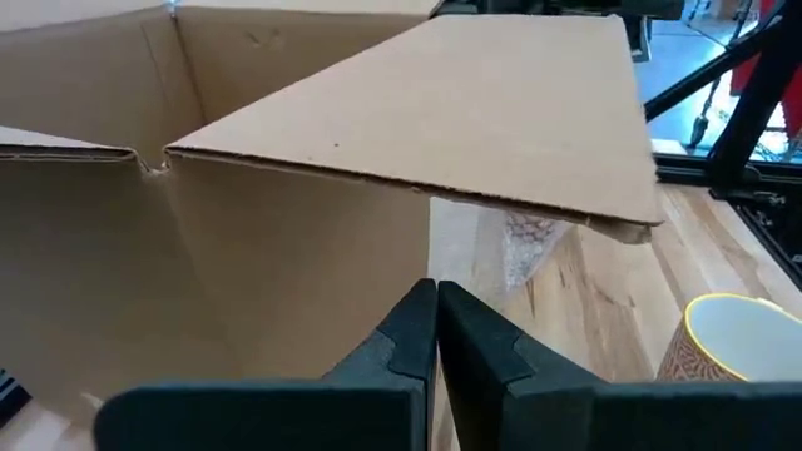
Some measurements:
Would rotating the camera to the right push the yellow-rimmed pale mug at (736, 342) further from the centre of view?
No
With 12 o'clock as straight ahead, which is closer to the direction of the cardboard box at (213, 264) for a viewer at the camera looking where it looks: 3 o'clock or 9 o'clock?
9 o'clock
